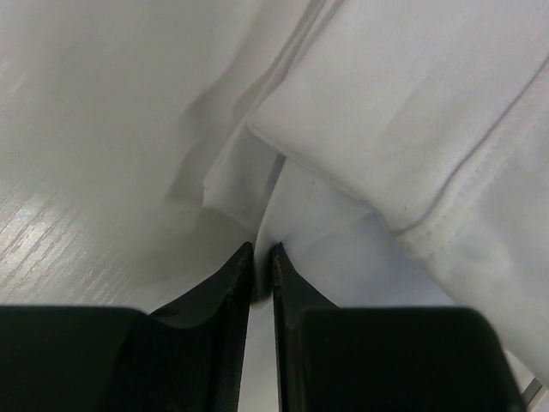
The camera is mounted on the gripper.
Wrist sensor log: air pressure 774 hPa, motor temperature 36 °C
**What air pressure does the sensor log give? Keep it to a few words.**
774 hPa

**Depth reading at the point at [412, 112]? Give it in inches. No need to be exact. Reply in plain English.**
It's about 5 inches away.

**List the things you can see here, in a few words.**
White cloth, black gripper fingers, pale surface

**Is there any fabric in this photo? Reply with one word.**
Yes

**For this image, determine the depth of pixel [65, 195]. Give it in inches. No need to be exact. Reply in plain English.**
It's about 5 inches away.

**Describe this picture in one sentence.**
A dark two-fingered gripper is pinching the edge of a folded white cloth above a pale, slightly shiny surface.

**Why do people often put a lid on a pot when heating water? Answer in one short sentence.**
A lid keeps heat in, so the water boils faster.

**distance camera pixel [451, 211]
Give it in inches. No need to be exact. Reply in plain English.**
That's 6 inches.

